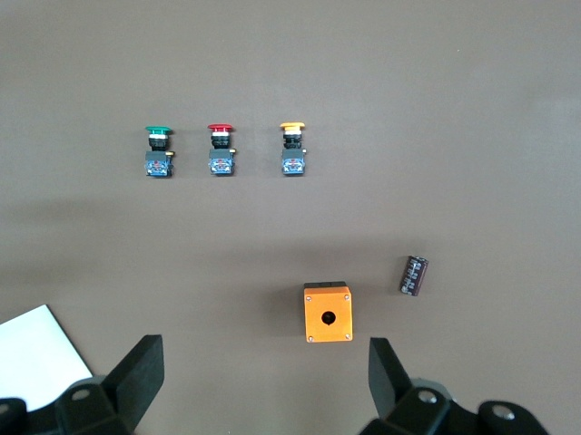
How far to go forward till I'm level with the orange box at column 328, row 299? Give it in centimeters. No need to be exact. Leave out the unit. 37
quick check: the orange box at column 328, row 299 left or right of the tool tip right
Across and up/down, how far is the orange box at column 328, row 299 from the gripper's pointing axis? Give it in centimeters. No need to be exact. right by 7, down by 11
